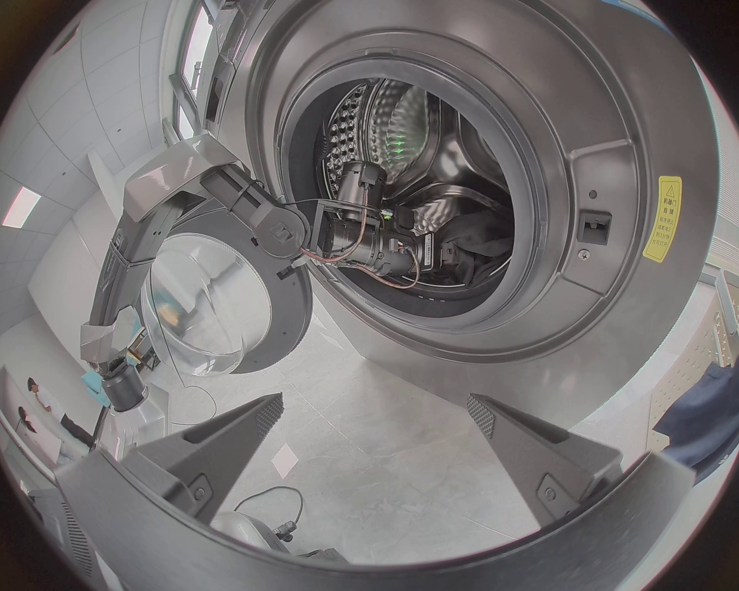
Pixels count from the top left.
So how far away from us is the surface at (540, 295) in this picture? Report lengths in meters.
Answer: Around 0.138 m
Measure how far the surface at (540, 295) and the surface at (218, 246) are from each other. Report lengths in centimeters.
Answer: Around 44.4 cm
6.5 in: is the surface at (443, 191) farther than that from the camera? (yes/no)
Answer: Yes
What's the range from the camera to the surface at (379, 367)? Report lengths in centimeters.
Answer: Around 56.9 cm
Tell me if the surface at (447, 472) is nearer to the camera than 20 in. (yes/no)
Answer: Yes
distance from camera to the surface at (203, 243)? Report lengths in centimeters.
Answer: Around 28.0 cm
